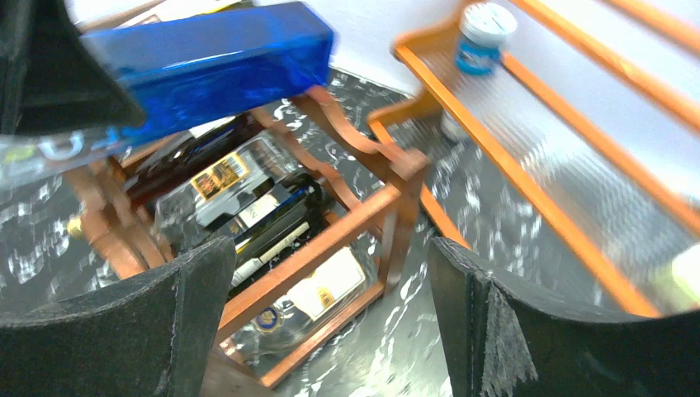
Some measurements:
the surface at (x=464, y=340) distance from viewpoint	4in
distance camera to the surface at (x=354, y=367)	17in
the surface at (x=306, y=365) distance to camera	17in
the surface at (x=258, y=275) camera depth	20in
distance from camera to the surface at (x=609, y=67)	12in
distance camera to the surface at (x=598, y=376)	2in
